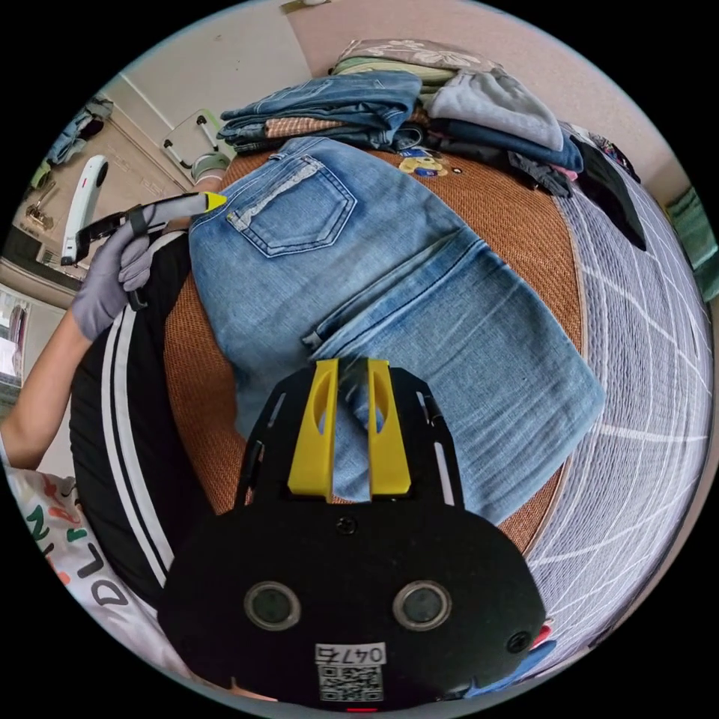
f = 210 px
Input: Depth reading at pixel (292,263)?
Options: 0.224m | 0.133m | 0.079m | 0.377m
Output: 0.224m
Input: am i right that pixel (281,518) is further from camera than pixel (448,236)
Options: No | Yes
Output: No
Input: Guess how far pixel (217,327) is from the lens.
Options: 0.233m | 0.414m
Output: 0.233m
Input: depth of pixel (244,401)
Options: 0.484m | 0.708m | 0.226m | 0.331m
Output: 0.226m
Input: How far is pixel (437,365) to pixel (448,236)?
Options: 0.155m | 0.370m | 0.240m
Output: 0.155m
